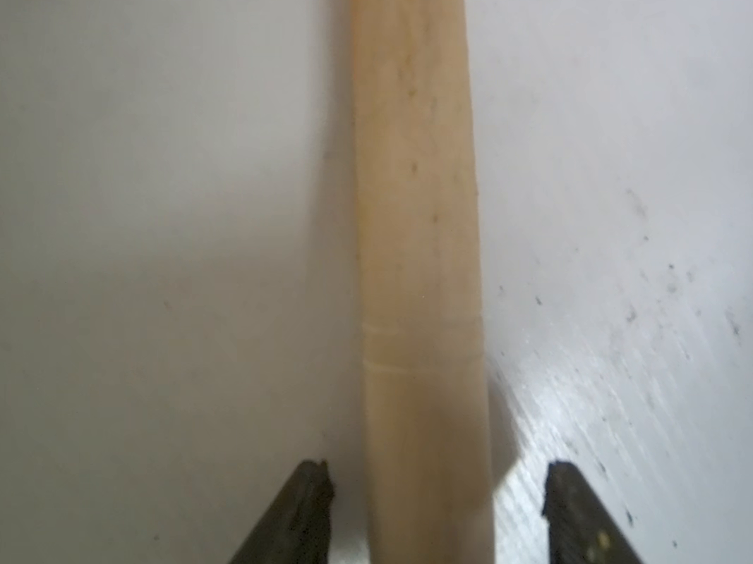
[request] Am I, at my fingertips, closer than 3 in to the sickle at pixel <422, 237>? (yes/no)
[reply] yes
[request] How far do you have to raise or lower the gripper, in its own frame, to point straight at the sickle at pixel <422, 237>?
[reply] up: 1.8 in
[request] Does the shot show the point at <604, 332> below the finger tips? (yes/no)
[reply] no
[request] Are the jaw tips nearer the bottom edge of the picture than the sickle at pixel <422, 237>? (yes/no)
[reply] yes
